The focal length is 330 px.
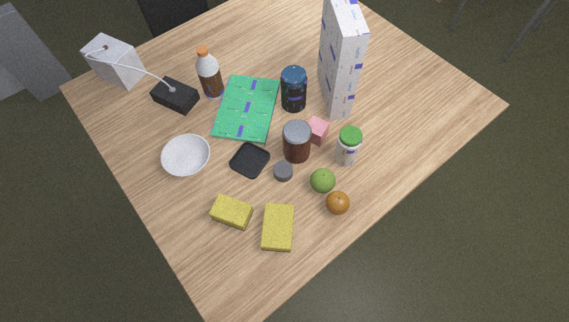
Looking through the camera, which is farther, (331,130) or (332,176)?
(331,130)

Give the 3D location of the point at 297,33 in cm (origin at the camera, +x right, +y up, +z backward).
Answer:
(4.5, 43.8, -114.9)

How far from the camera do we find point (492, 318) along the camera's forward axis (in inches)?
54.17

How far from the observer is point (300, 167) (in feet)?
2.946

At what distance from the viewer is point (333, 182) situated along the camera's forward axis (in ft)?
2.696

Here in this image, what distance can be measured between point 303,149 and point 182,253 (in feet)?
1.264

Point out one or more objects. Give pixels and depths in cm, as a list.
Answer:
- book (246, 109): 97.8 cm
- box (341, 55): 74.9 cm
- can (296, 141): 80.9 cm
- sponge (277, 227): 78.7 cm

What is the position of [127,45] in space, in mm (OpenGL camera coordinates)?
(-460, 340, -979)

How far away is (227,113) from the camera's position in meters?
0.973

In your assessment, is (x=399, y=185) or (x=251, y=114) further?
(x=251, y=114)

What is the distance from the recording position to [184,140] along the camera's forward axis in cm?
92.9

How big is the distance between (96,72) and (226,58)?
402 mm

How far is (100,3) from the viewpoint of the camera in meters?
2.414

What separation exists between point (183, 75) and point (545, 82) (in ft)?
6.848

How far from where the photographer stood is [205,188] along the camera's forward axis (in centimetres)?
87.3

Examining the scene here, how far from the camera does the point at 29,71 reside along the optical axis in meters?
1.822

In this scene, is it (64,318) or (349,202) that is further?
(64,318)

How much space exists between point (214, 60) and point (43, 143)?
147.3 centimetres
